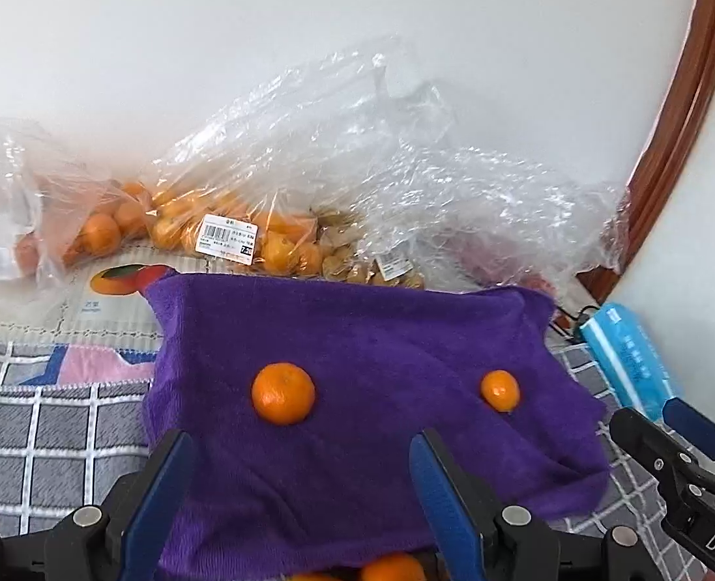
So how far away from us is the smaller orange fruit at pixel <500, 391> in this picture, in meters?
0.308 m, roughly.
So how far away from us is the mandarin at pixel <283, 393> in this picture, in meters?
0.235 m, roughly.
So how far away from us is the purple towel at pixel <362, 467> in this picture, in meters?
0.240 m, roughly.
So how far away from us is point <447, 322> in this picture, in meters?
0.373 m, roughly.
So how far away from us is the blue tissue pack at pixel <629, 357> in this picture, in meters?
0.381 m, roughly.
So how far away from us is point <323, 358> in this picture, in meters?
0.302 m, roughly.
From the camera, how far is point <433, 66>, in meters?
Estimated at 0.393 m.
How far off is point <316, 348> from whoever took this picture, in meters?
Maybe 0.307 m.
